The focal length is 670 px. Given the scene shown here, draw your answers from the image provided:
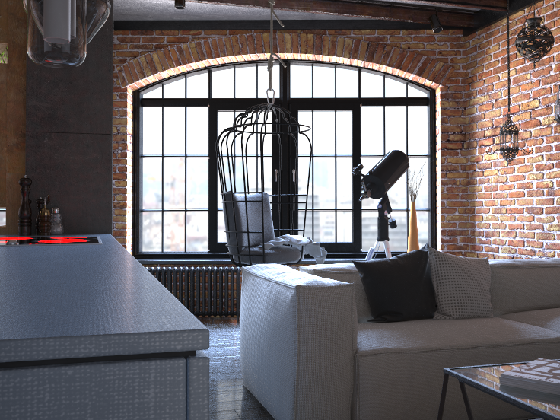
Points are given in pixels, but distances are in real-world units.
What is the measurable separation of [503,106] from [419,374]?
3.40 meters

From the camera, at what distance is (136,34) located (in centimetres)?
627

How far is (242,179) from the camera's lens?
44.1m

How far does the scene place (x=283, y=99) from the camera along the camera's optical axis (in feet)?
21.2

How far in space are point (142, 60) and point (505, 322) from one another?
13.8ft

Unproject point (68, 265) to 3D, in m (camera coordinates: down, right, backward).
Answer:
(0.11, -0.40, -1.31)

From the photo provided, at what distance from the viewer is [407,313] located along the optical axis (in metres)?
3.40

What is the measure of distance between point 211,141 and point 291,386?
4.03 meters

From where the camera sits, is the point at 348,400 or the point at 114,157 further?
the point at 114,157

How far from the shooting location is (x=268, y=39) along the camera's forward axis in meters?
6.19

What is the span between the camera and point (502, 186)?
561cm

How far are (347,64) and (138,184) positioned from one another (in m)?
2.30

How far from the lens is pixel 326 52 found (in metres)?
6.18

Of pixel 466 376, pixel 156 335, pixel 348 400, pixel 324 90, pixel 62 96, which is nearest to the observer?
pixel 156 335

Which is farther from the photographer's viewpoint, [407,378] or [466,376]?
[407,378]

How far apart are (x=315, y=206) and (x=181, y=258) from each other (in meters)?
37.8

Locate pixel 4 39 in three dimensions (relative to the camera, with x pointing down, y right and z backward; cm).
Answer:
(-86, -139, -344)

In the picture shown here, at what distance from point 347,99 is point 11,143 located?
371 centimetres

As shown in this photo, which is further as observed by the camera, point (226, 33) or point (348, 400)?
point (226, 33)

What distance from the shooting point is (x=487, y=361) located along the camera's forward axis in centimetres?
297

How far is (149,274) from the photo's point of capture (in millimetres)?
1102

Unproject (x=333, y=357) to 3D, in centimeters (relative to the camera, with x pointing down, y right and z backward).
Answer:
(61, 22, -277)

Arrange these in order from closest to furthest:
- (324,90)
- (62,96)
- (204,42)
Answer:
1. (62,96)
2. (204,42)
3. (324,90)
